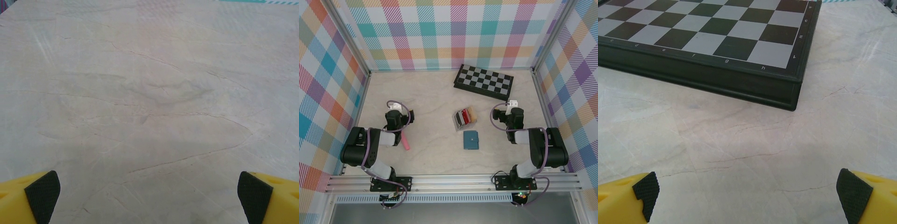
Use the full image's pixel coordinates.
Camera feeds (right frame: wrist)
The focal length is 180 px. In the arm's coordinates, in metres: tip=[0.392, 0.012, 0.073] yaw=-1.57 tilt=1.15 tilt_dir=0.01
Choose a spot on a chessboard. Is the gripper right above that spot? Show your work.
Chessboard: pixel (715, 37)
Going straight down, the gripper lands at: (751, 209)
Error right in the picture ~ -0.038 m
Error up in the picture ~ 0.179 m
Picture right, in the arm's axes = (cos(yaw), sin(yaw)) = (cos(-1.57), sin(-1.57)) = (0.001, -1.000)
Picture up, in the arm's axes = (-sin(yaw), cos(yaw)) = (1.000, 0.001)
Move = error right * picture right + error up * picture up = -0.038 * (0.001, -1.000) + 0.179 * (1.000, 0.001) = (0.179, 0.038) m
New position = tip + move = (0.392, 0.012) + (0.179, 0.038) = (0.571, 0.050) m
Distance to move = sqrt(0.179**2 + 0.038**2) = 0.183 m
Lined up (within 0.02 m)? 0.183 >= 0.02, so no
